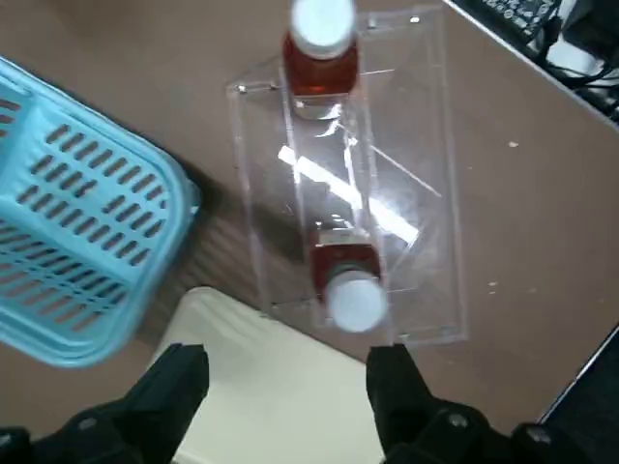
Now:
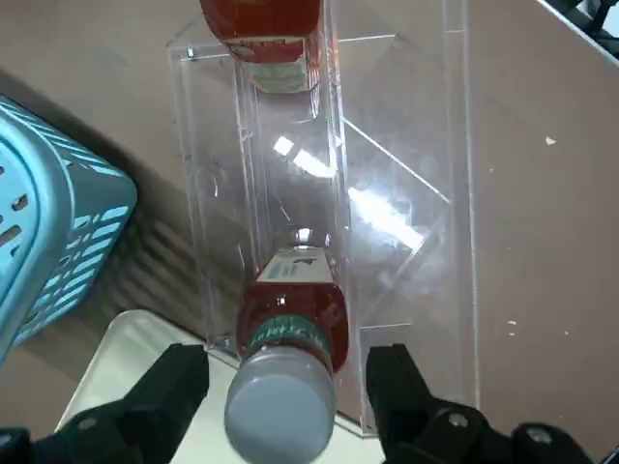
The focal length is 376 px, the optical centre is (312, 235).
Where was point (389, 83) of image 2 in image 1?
[391, 106]
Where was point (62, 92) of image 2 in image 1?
[142, 121]
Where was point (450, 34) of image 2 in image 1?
[435, 68]
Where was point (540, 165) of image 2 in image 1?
[507, 164]
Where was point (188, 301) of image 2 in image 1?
[242, 279]
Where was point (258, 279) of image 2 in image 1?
[317, 245]
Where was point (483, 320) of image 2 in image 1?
[470, 284]
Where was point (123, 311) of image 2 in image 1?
[191, 288]
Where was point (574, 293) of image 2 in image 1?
[538, 260]
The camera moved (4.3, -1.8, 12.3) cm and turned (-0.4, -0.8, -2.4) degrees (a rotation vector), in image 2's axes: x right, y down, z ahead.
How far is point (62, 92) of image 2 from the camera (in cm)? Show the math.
In image 1: (142, 121)
Lens distortion: small
With the camera's turn undone = (142, 121) rotated by (0.4, 0.8, 2.4) degrees = (153, 112)
Parallax in x = 153 − 62 = 91 px
Pixels from centre = 153 − 312 = -159 px
Depth = (focal length × move right − pixels from centre × move ahead) / parallax = (376 × 4.3 − (-159) × 12.3) / 91 = (1616.8 − (-1955.7)) / 91 = 3572.5 / 91 = 39.3 cm
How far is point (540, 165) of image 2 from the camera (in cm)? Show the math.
In image 1: (507, 164)
Lens distortion: small
With the camera's turn undone = (507, 164) rotated by (0.4, 0.8, 2.4) degrees = (517, 169)
Parallax in x = 517 − 540 = -23 px
Pixels from centre = 517 − 312 = 205 px
Depth = (focal length × move right − pixels from centre × move ahead) / parallax = (376 × 4.3 − 205 × 12.3) / (-23) = (1616.8 − 2521.5) / (-23) = -904.7 / (-23) = 39.3 cm
